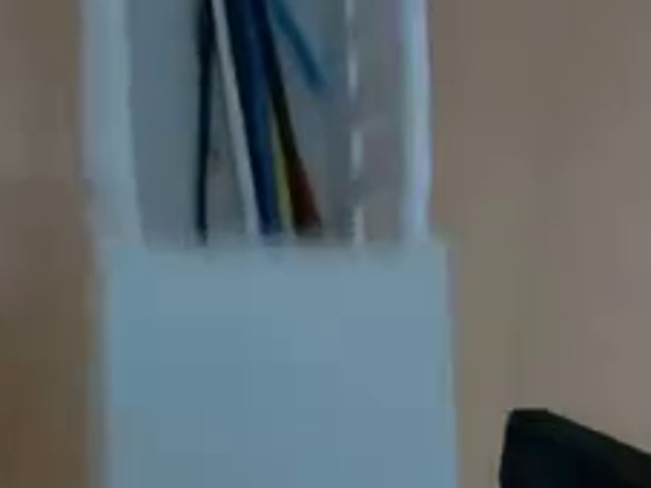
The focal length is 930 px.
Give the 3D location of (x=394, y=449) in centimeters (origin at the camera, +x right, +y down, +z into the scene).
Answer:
(1.0, 3.2, 14.8)

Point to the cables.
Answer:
(242, 24)

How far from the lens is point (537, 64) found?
21.8 cm

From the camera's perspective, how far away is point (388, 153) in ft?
0.665

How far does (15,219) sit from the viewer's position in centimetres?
17.7

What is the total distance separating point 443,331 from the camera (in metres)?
0.153

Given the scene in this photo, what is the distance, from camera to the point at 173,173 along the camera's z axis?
0.617ft

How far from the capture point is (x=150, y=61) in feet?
0.622

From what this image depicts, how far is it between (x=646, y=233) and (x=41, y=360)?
13.3 centimetres

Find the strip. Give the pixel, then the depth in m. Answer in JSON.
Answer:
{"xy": [271, 483], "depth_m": 0.142}

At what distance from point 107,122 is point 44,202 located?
21 millimetres

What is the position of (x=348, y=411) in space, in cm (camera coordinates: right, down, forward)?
(0.3, 2.6, 14.6)

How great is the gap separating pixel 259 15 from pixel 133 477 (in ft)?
0.342

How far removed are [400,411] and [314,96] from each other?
3.07 inches

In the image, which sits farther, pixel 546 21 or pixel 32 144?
pixel 546 21

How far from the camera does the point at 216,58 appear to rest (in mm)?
196

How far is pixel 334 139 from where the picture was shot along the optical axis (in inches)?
7.87
